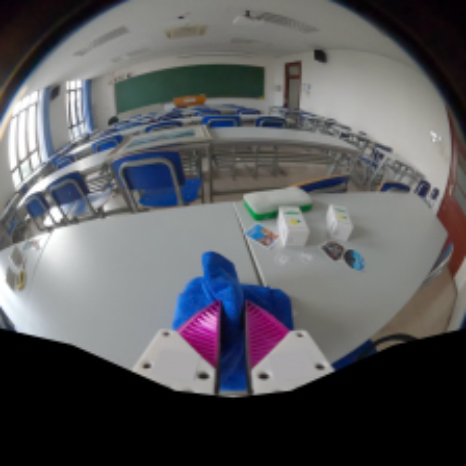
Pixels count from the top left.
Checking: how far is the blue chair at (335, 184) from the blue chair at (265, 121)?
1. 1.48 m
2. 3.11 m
1
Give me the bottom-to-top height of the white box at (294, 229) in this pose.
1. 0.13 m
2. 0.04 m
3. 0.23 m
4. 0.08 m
2
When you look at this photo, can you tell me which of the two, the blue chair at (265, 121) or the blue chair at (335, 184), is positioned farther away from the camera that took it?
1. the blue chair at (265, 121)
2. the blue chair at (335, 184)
1
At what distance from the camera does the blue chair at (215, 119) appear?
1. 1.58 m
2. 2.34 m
1
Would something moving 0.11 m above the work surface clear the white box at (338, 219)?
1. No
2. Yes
2
